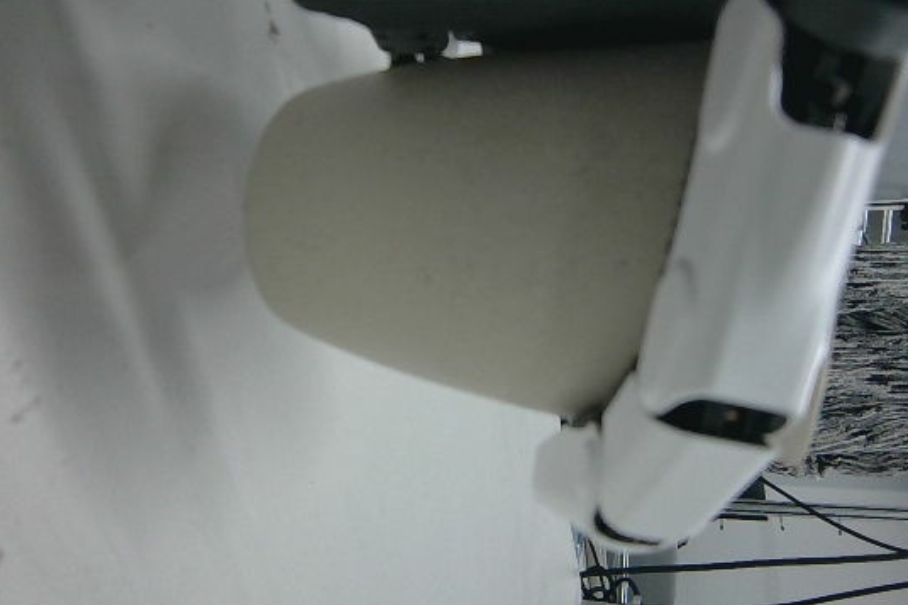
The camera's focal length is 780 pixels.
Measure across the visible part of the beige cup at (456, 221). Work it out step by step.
Physical size ≈ 5.4 cm
Endpoints: (420, 377), (495, 58)
Size in pixels = √((495 − 420)² + (377 − 58)²) = 328 px
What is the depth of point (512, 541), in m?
0.466
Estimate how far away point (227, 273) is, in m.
0.188
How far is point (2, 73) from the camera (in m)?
0.127
